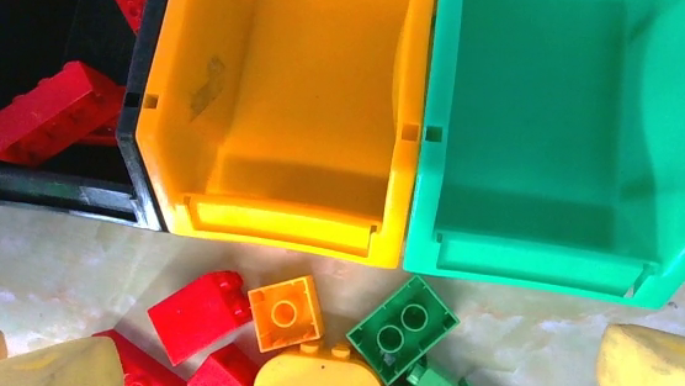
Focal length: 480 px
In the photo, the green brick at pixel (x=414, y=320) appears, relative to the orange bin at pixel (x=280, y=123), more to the right.
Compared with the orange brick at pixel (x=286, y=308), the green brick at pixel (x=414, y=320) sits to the right in the photo.
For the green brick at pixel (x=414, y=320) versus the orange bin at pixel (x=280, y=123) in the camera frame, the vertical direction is down.
